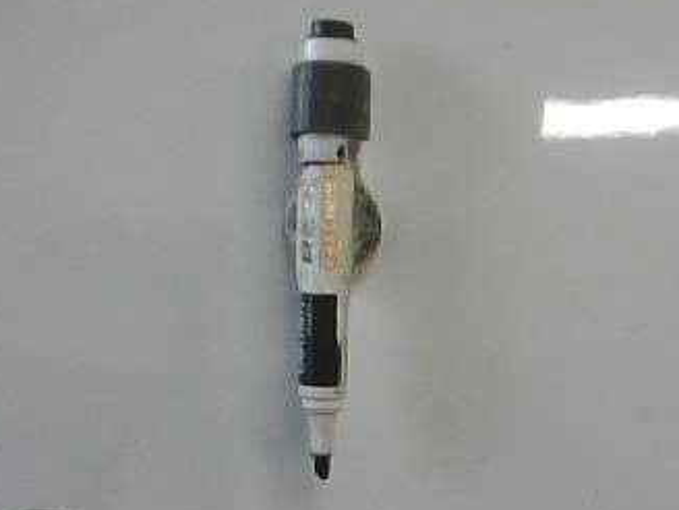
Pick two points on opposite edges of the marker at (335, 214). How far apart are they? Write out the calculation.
True span: about 12.7 cm
Edges: (335, 19), (335, 440)
Span in pixels = 440 - 19 = 421 px
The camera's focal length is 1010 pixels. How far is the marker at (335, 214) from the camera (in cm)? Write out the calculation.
Distance from the camera = focal length * true span / span in pixels = 1010 * 12.7 / 421 = 30.5 cm
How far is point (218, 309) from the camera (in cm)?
33.4
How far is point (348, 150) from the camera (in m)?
0.304
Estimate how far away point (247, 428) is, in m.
0.340
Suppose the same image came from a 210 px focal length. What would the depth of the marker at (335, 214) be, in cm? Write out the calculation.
Distance from the camera = focal length * true span / span in pixels = 210 * 12.7 / 421 = 6.3 cm
